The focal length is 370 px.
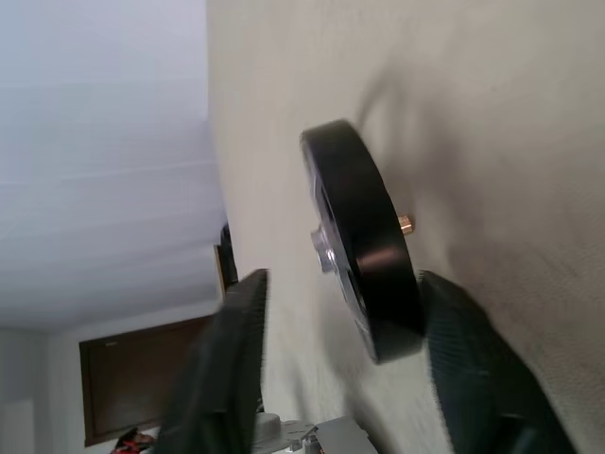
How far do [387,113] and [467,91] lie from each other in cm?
3.9

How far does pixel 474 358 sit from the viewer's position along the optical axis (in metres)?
0.068

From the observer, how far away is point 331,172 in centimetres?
8.7

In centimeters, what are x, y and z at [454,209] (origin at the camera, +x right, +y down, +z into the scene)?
(4.1, -0.4, 10.0)

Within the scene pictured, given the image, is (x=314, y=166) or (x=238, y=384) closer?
(x=238, y=384)

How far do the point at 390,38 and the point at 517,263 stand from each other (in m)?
0.080

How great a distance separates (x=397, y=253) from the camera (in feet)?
0.271

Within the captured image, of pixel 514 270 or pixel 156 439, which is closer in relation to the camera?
pixel 156 439

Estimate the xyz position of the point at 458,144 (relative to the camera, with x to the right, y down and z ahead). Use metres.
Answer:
(0.040, -0.021, 0.096)

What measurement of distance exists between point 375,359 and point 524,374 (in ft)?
0.126

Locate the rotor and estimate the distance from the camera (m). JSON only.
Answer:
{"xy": [364, 251], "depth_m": 0.082}

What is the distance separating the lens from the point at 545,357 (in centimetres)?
8.0

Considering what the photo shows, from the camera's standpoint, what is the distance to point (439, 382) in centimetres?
8.1

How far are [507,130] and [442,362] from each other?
5.1cm

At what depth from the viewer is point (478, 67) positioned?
0.086 m

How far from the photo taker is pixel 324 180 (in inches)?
3.39

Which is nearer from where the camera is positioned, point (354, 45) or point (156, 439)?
point (156, 439)

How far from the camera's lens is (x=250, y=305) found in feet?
0.266
